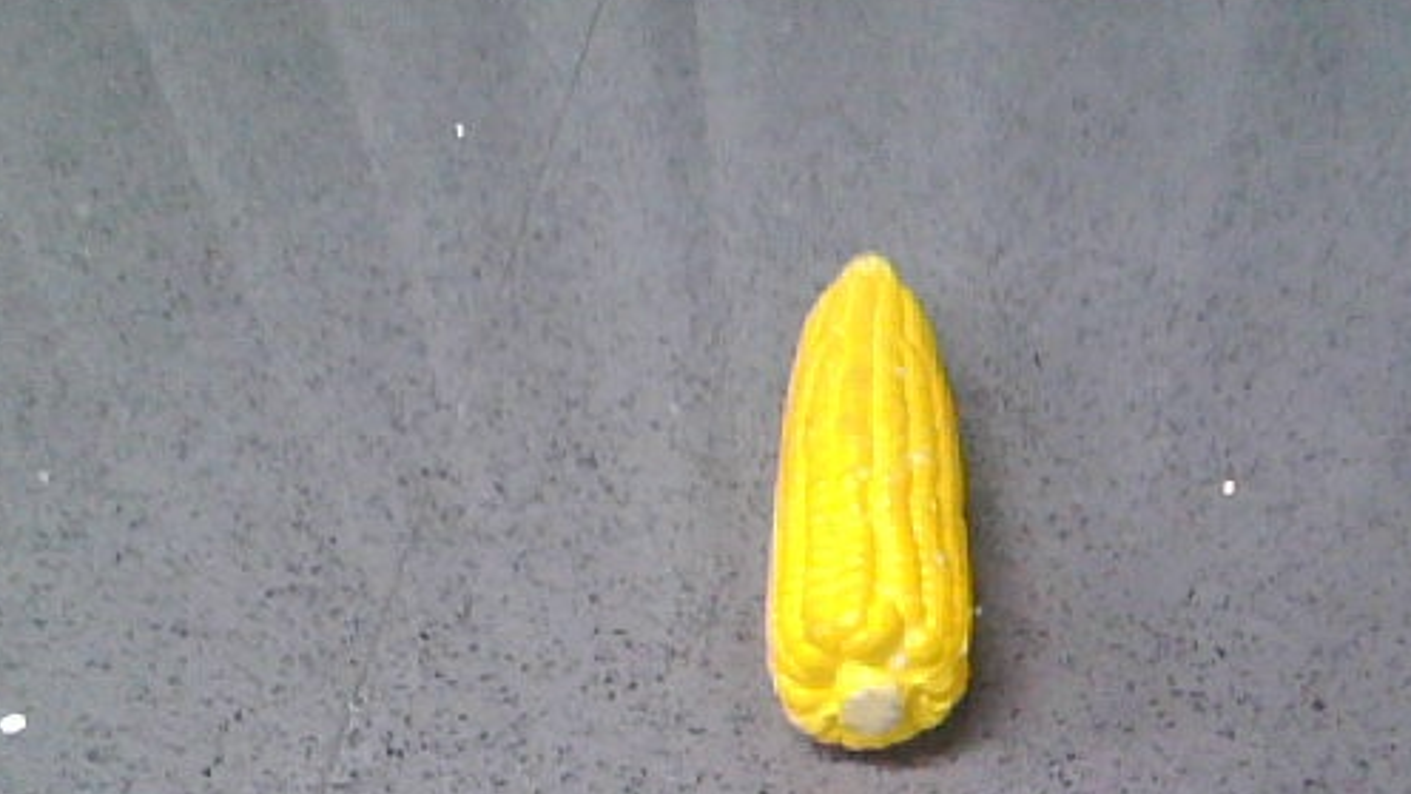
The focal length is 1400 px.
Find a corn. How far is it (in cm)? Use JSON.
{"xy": [869, 618], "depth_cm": 30.1}
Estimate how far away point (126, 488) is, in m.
0.390
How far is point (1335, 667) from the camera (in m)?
0.353
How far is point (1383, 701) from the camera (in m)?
0.346
